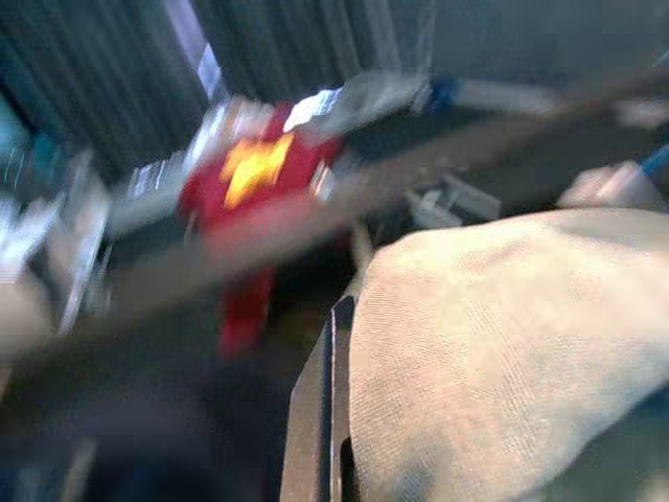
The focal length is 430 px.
What is the distance between the camera and point <540, 436>, in centimetres? Roughly is fine. 6 cm.
Report the point-to-point distance between point <528, 389> and point <335, 419>. Answer in centimetres. Roughly is fine. 3 cm.
I'd like the distance from the camera to point <528, 389>. Answer in centimetres. Roughly is fine. 7 cm.
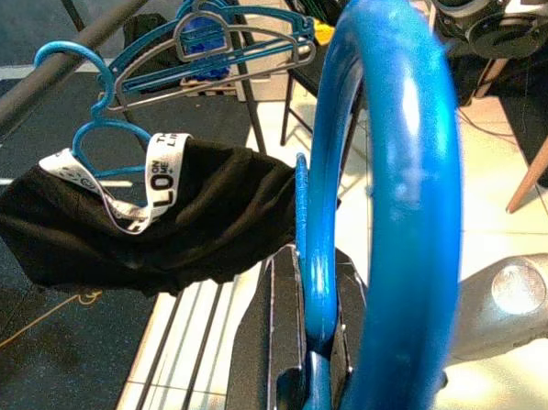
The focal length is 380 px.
What is the distance between the camera and point <172, 405>, in centimetres? Roughly is fine. 88 cm.
Report the point-to-point distance between point <309, 271> and point <172, 267>. Answer in centimetres. Roughly is fine. 31 cm.
I'd like the distance from the camera to point <405, 207>. Answer in centimetres. Roughly is fine. 6 cm.
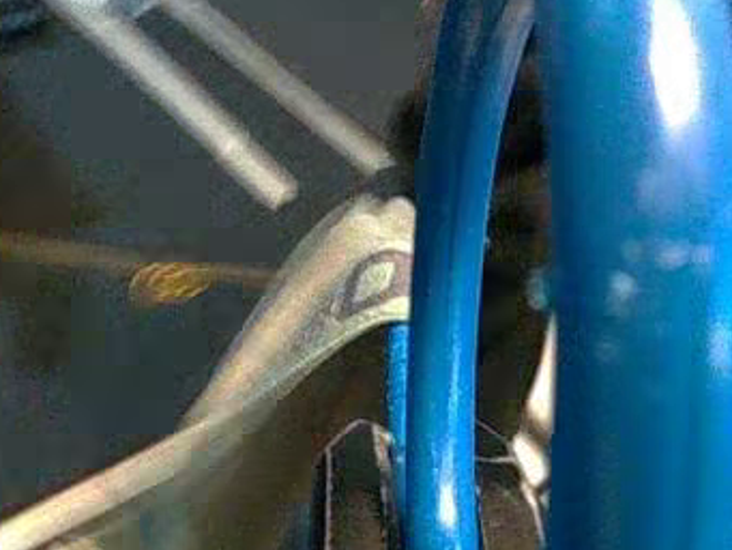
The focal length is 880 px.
What is the distance between the camera and point <681, 404>, in centimetres? Roughly is fine. 6 cm.
Report the point-to-point distance between point <443, 316> and point <561, 428>. Answer in centimetres. Roughly is fine. 2 cm.
I'd like the distance from the camera to point <443, 316>. Answer in centimetres. Roughly is fine. 8 cm.
